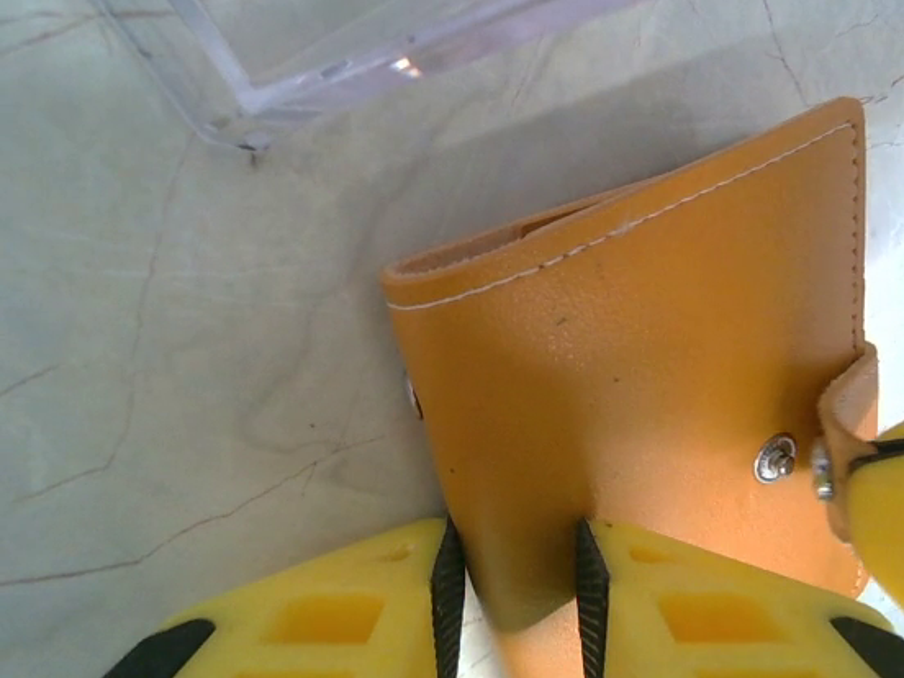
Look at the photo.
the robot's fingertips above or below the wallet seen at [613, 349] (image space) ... below
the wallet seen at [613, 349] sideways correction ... 12 millimeters right
